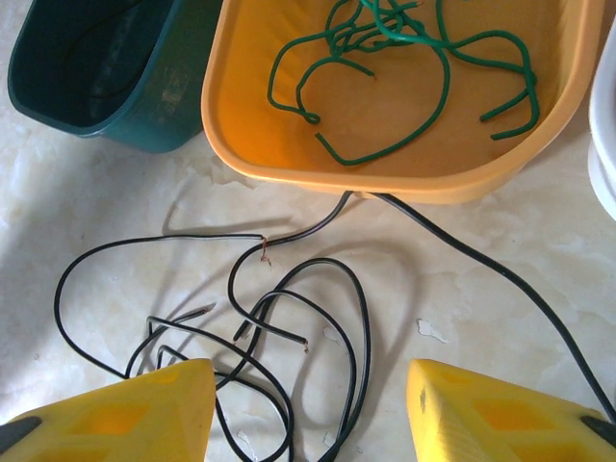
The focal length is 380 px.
Of the spot at (182, 120) and the spot at (206, 115), the more remote from the camera is the spot at (182, 120).
The spot at (272, 289) sits 9.0 inches from the camera.
Comparing how far the spot at (83, 63) and the spot at (387, 402) are from the camera, the nearer is the spot at (387, 402).
For the spot at (213, 25) versus the spot at (219, 151), closer to the camera is the spot at (219, 151).
